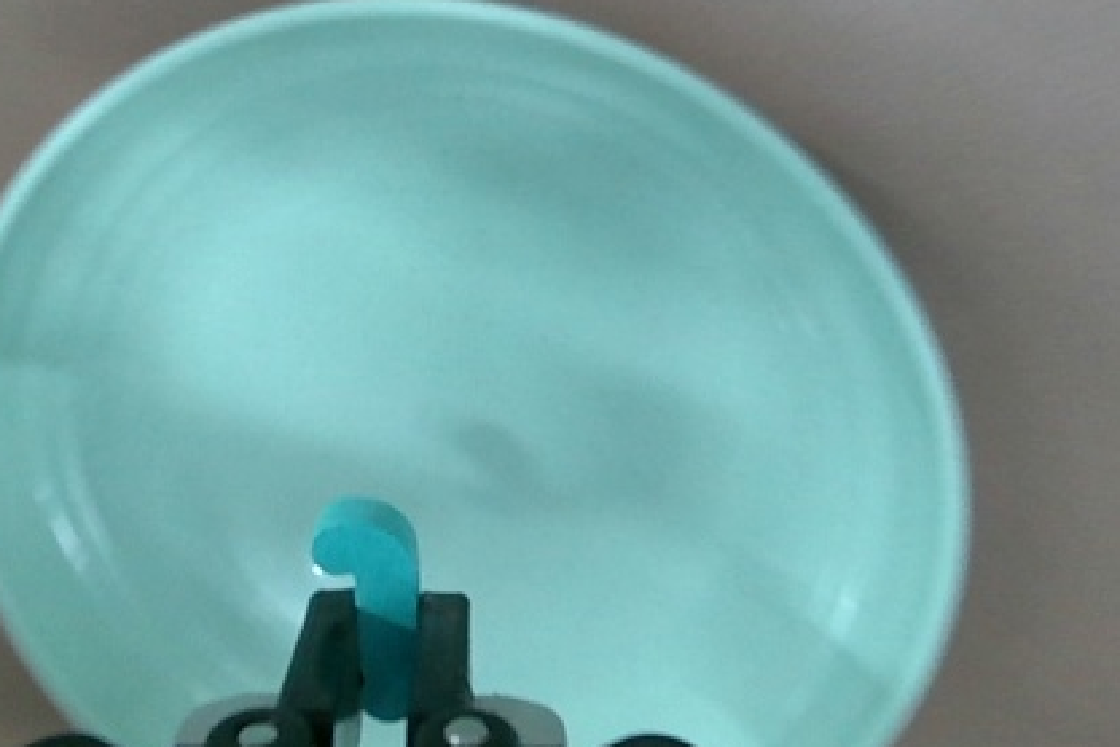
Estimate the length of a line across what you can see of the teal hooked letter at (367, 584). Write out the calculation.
Actual size ≈ 3.2 cm
Opposite edges: (361, 499), (378, 719)
Size in the image = √((378 - 361)² + (719 - 499)²) = 221 px
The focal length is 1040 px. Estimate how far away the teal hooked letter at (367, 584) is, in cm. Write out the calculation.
Depth = focal length × actual size / size in the image = 1040 × 3.2 / 221 = 15.1 cm
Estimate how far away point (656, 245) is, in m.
0.194
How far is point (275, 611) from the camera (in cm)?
23.5
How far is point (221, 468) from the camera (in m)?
0.226
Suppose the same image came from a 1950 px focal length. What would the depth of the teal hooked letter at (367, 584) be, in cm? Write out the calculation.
Depth = focal length × actual size / size in the image = 1950 × 3.2 / 221 = 28.2 cm
